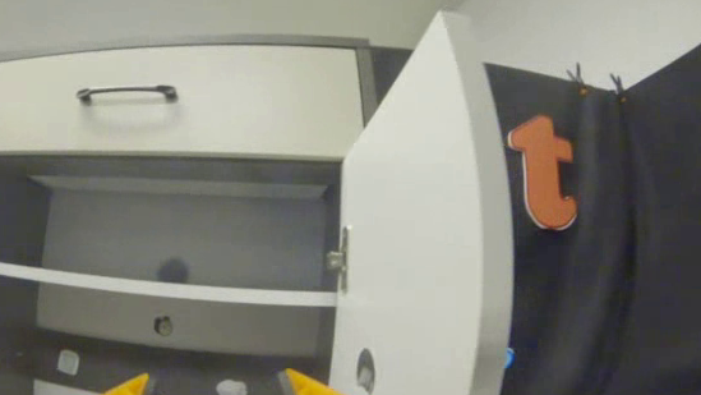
Along the camera's viewing axis, the spot at (x=95, y=232) is 59.2 cm out.
The spot at (x=450, y=372) appears at a camera distance of 14.5 cm.
From the lens, the spot at (x=489, y=4) is about 167.8 cm away.
From where the picture was taken, the spot at (x=267, y=139) is about 39.5 cm away.
The vector from the spot at (x=489, y=4) to the spot at (x=457, y=4) has a length of 27.9 cm.
The camera's distance to the spot at (x=457, y=4) comes out to 191.2 cm.
The distance between the lens and the spot at (x=361, y=329) is 28.9 cm.
